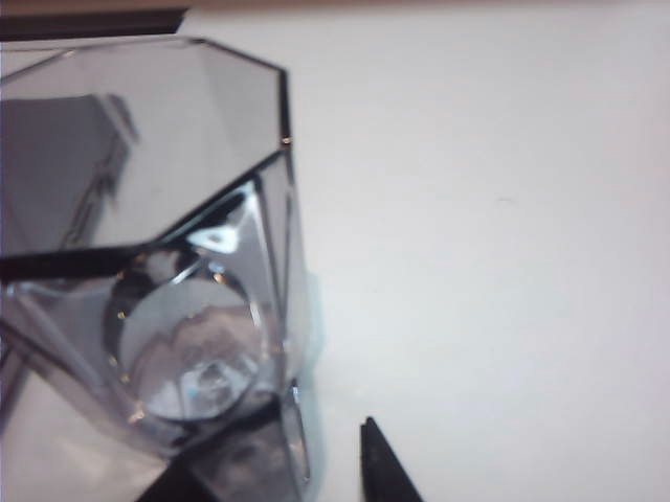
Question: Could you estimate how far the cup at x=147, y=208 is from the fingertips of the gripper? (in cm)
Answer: 17.0 cm

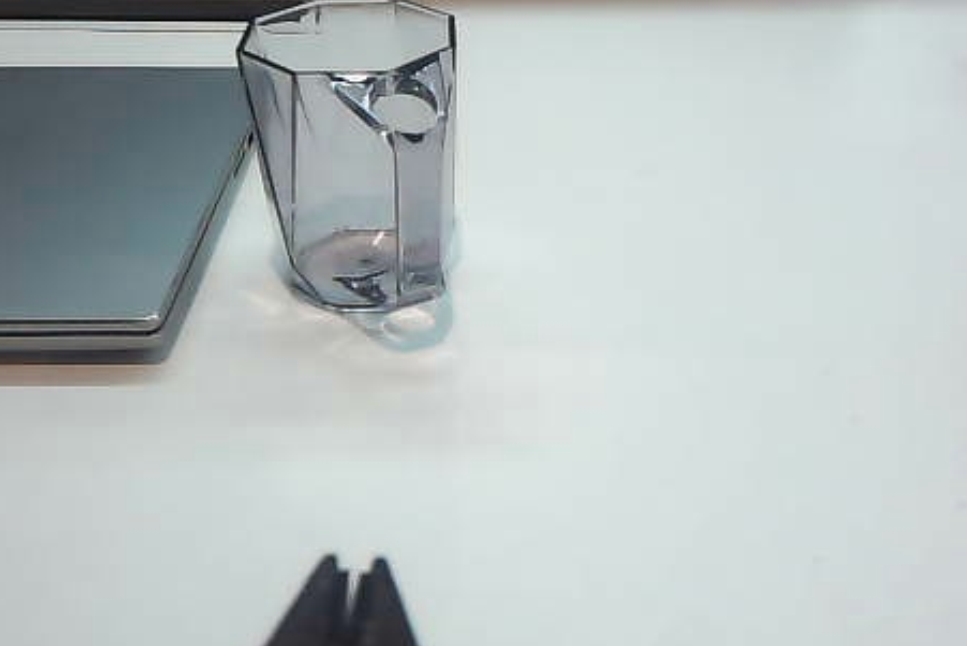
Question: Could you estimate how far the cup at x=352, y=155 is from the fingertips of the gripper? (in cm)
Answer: 24.2 cm

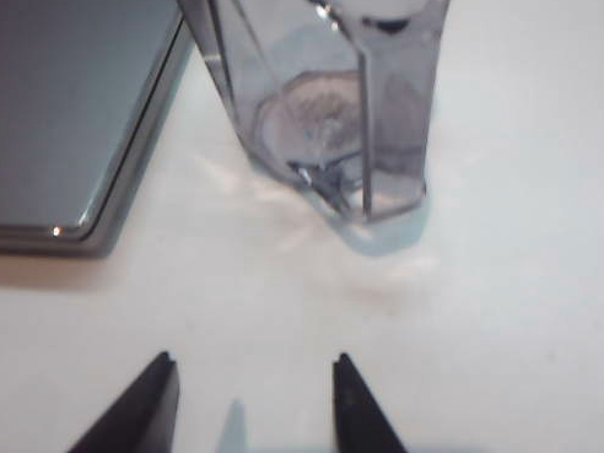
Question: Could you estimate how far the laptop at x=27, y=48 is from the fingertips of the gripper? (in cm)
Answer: 18.9 cm

